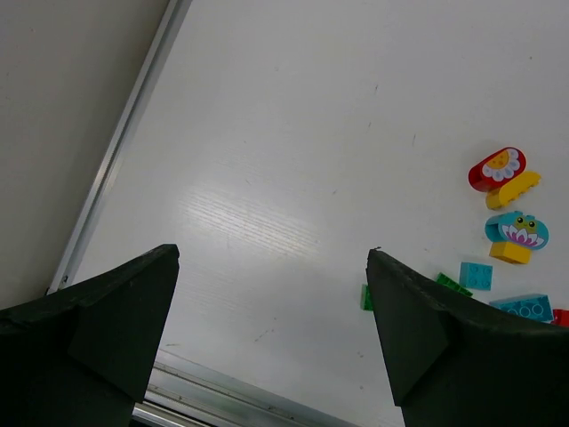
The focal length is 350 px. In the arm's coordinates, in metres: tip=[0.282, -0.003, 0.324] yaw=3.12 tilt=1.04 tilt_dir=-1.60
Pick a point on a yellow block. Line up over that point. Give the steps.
Yellow block: at (499, 197)
Where the gripper would land: (278, 267)
Offset right in the image ≈ 0.277 m
Offset up in the image ≈ 0.088 m
Image right, in the arm's axes = (cos(yaw), sin(yaw)) = (cos(3.12), sin(3.12)) = (-1.000, 0.022)
Image up, in the arm's axes = (-sin(yaw), cos(yaw)) = (-0.022, -1.000)
Move = offset right × image right + offset up × image up = 0.277 × (-1.000, 0.022) + 0.088 × (-0.022, -1.000) = (-0.279, -0.082) m
Target = tip + move = (0.282, -0.003) + (-0.279, -0.082) = (0.003, -0.085) m
Distance to move = √((-0.279)² + (-0.082)²) = 0.291 m
Lined up before moving (within 0.02 m)? 0.291 ≥ 0.02, so no
